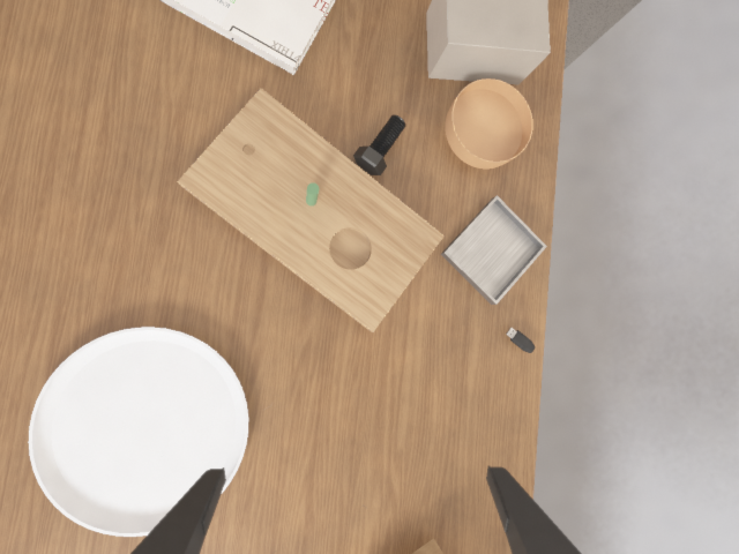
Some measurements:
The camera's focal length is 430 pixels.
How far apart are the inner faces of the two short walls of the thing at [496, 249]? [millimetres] 68 millimeters
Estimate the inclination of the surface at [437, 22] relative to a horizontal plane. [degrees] 90 degrees
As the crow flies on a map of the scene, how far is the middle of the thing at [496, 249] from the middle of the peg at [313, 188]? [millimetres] 168 millimeters
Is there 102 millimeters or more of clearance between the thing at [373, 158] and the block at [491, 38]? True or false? False
